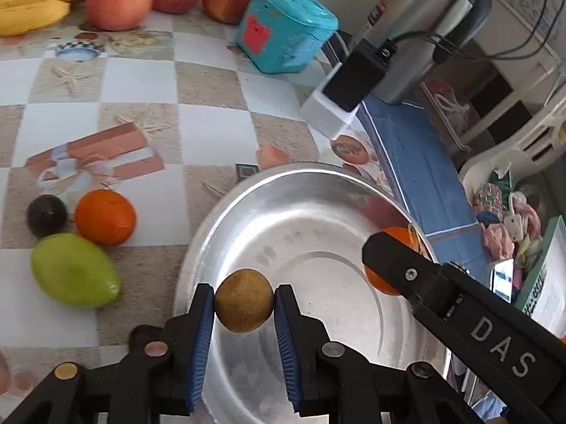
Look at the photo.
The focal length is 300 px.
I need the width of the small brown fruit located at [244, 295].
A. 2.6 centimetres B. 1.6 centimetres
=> A
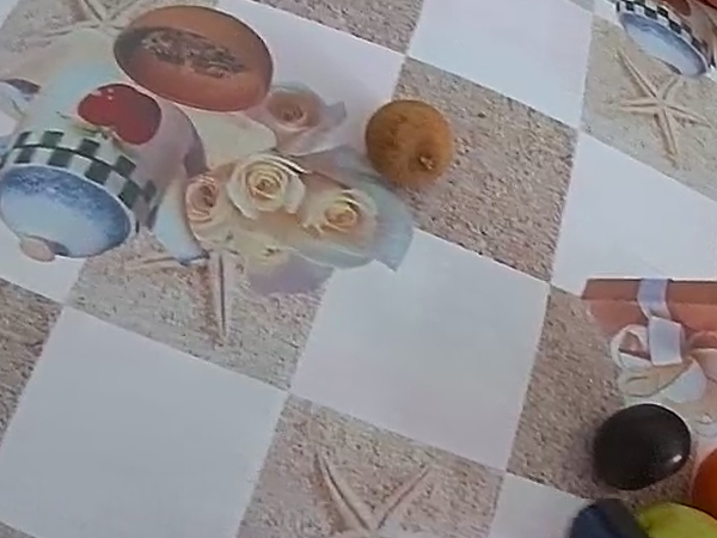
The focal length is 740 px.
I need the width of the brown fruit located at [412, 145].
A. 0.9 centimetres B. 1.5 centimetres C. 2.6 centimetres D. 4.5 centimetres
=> C
